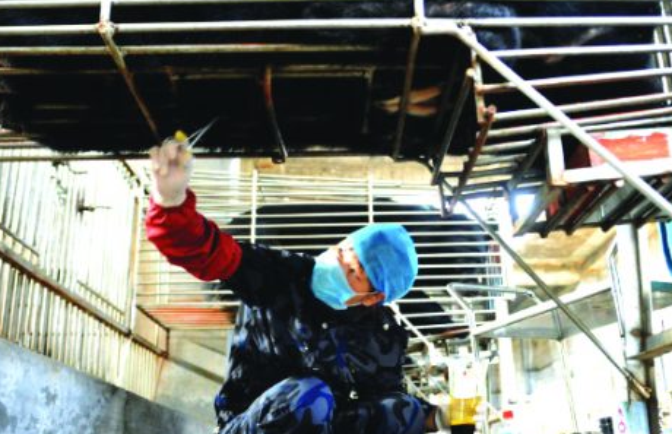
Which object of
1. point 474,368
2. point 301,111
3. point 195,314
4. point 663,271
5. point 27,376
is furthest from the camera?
point 195,314

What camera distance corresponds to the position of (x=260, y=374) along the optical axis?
197cm

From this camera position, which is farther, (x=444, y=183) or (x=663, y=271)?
(x=663, y=271)

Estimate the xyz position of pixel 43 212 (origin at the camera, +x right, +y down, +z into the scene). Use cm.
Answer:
(-117, -2, 259)

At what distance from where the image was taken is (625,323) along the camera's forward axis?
209 centimetres

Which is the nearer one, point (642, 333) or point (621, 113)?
point (621, 113)

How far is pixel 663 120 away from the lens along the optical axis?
5.28 ft

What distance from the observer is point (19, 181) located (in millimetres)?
2402

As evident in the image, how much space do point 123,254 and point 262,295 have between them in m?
2.13

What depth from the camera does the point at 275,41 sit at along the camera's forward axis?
1503 millimetres

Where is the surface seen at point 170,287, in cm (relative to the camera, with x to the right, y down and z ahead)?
(-115, 49, 446)

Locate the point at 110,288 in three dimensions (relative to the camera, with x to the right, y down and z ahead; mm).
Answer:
(-1220, 389, 3490)

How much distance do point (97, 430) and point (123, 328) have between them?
1869 millimetres

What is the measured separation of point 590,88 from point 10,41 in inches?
57.5

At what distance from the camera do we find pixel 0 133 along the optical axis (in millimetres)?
1929

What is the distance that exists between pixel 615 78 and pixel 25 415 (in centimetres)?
159

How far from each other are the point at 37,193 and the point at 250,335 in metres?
1.16

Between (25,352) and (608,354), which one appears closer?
(25,352)

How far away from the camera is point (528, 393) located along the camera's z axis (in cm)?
839

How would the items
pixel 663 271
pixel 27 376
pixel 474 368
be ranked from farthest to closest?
pixel 474 368, pixel 663 271, pixel 27 376

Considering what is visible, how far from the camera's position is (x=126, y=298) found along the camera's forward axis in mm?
3743

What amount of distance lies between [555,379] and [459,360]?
489 cm

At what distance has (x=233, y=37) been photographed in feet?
5.02
